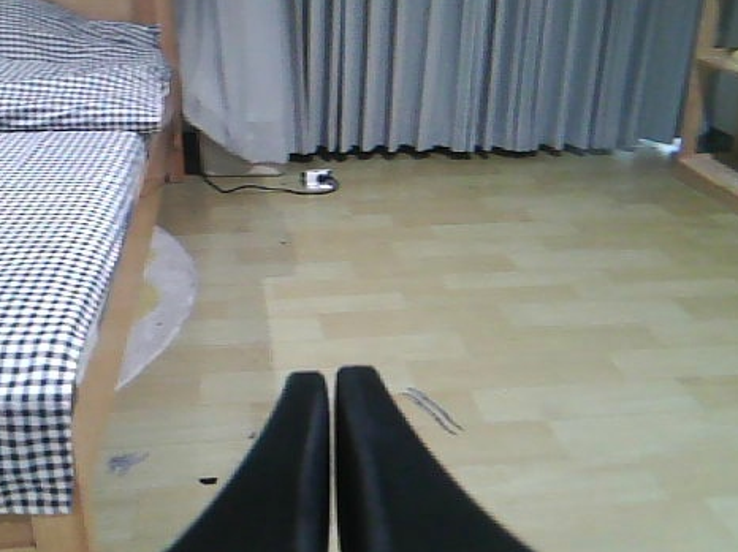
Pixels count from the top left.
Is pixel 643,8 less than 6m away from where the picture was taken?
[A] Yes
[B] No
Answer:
A
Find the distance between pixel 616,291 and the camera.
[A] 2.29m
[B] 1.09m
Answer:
A
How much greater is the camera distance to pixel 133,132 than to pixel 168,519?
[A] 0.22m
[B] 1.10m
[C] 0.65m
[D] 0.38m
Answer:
A
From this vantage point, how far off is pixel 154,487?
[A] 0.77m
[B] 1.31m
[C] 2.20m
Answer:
B
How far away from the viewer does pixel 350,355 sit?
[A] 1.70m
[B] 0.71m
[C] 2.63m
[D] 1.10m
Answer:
A
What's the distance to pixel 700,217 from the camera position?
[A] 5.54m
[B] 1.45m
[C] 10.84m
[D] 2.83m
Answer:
D
